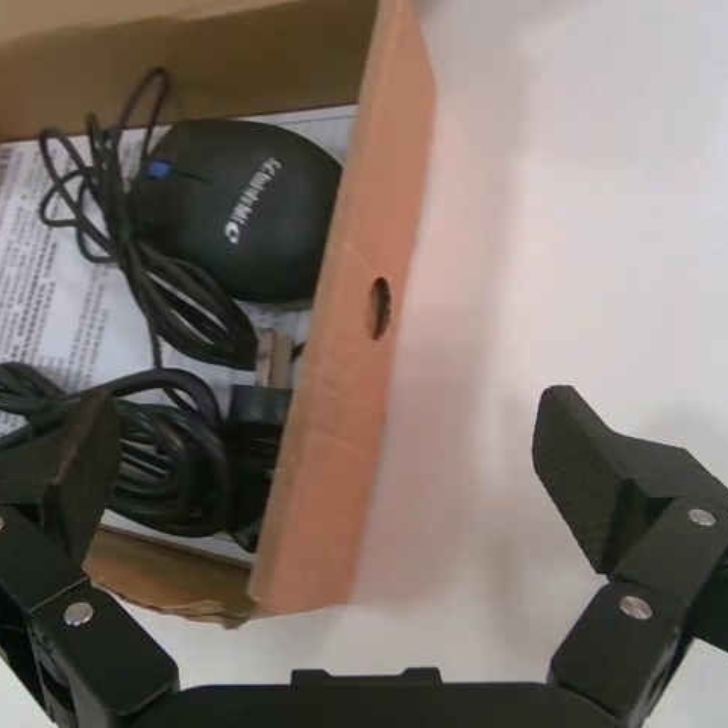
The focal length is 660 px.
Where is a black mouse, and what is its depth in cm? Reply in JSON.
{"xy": [235, 188], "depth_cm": 21.4}
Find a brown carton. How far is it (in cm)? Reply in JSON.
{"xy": [25, 64], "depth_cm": 26.9}
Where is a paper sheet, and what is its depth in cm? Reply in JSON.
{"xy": [43, 311], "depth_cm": 28.9}
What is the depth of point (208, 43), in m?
0.23
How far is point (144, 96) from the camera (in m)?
0.27
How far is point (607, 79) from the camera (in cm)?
20.3
